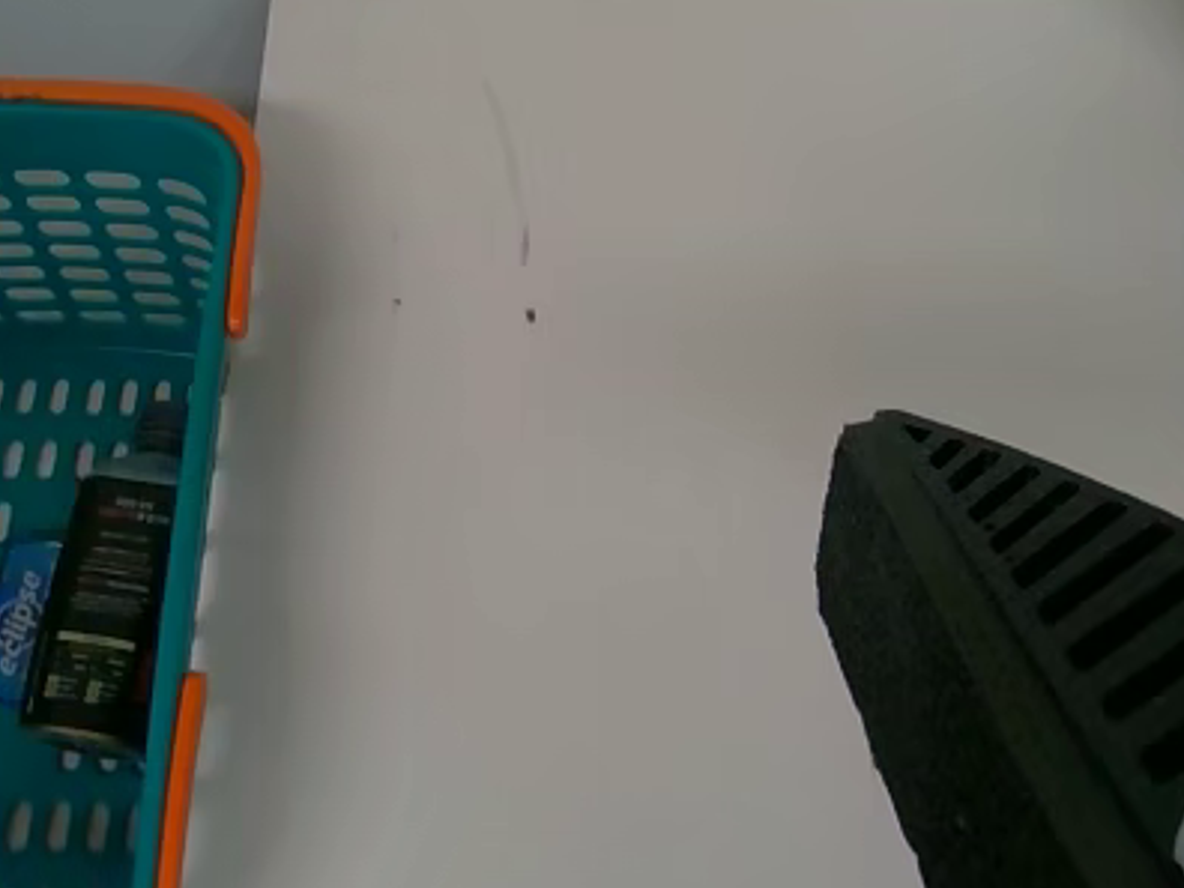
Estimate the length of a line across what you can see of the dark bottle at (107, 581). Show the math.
Actual size ≈ 12.9 cm
Endpoints: (80, 745), (128, 456)
Size in the image = √((128 - 80)² + (745 - 456)²) = 293 px
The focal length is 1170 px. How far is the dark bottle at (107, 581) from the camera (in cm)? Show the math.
Depth = focal length · actual size / size in the image = 1170 · 12.9 / 293 = 51.5 cm
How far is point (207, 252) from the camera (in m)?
0.566
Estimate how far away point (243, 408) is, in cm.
48.4
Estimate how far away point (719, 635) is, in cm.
44.3
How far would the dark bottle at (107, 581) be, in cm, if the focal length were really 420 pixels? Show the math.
Depth = focal length · actual size / size in the image = 420 · 12.9 / 293 = 18.5 cm
